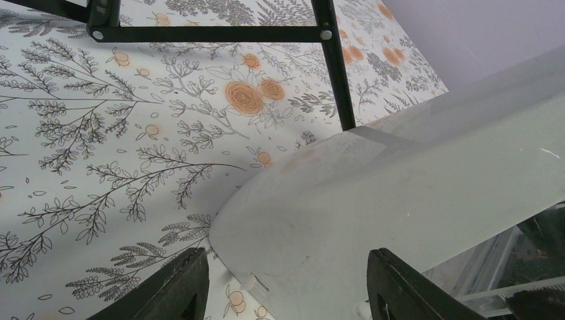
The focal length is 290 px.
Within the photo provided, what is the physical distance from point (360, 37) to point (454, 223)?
0.438 metres

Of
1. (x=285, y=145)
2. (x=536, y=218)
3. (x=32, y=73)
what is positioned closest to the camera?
(x=536, y=218)

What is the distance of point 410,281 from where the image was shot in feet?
0.222

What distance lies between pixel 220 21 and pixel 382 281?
31.4cm

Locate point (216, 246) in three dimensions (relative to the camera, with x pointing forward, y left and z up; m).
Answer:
(0.187, 0.043, -0.057)

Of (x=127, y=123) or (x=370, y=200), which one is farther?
(x=127, y=123)

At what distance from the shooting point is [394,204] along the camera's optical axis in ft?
0.412

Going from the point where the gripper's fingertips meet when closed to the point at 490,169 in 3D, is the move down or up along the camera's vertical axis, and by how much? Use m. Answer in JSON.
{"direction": "up", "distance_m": 0.031}

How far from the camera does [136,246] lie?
0.173m

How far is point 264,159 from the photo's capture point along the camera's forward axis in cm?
25.5

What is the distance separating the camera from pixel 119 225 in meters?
0.173

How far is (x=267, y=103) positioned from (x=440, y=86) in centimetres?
45.2

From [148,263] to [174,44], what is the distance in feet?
0.633

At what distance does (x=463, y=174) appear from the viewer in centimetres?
11.6

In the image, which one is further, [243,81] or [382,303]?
[243,81]

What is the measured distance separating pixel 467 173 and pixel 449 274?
25.8 cm

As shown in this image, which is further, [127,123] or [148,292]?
[127,123]

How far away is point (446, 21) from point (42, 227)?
739mm

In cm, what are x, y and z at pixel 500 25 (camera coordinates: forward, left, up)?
(55.3, -42.1, 25.8)

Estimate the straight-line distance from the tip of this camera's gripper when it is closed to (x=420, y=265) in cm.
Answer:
7.5

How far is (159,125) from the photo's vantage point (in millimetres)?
218

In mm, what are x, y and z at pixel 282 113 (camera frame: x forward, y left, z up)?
(296, 2, 47)

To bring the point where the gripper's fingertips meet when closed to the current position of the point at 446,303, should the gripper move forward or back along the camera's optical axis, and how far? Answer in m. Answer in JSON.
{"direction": "back", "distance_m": 0.037}

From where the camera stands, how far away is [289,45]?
363 mm

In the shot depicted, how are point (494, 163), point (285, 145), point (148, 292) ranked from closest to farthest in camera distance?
1. point (148, 292)
2. point (494, 163)
3. point (285, 145)

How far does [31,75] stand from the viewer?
18.7cm

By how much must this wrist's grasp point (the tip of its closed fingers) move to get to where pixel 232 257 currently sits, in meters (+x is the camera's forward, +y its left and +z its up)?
(0.086, 0.034, -0.027)
